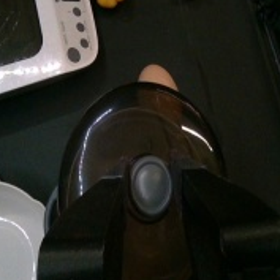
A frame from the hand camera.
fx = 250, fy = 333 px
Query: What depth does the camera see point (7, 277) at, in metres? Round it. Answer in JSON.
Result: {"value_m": 0.22}
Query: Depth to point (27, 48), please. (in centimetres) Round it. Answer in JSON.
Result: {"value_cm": 24}
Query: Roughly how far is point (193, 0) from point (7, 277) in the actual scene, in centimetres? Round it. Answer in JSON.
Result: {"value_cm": 31}
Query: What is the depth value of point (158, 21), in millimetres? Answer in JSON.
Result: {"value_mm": 302}
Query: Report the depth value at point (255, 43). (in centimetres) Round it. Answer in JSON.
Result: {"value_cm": 32}
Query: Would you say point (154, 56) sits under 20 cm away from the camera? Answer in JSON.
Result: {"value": false}
